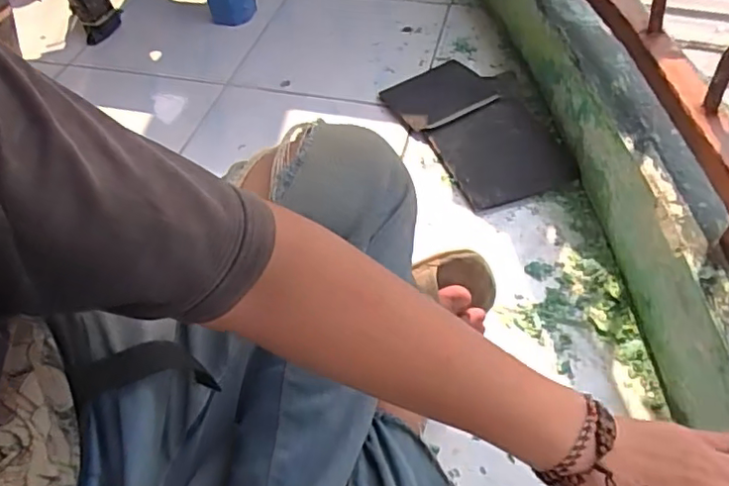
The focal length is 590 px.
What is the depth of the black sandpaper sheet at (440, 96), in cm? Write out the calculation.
Edge pixels: (398, 121), (495, 77)
Real size ≈ 15.3 cm
Size in pixels = sqrt((495 - 398)^2 + (121 - 77)^2) = 107 px
Distance from the camera = focal length * real size / size in pixels = 590 * 15.3 / 107 = 84.4 cm
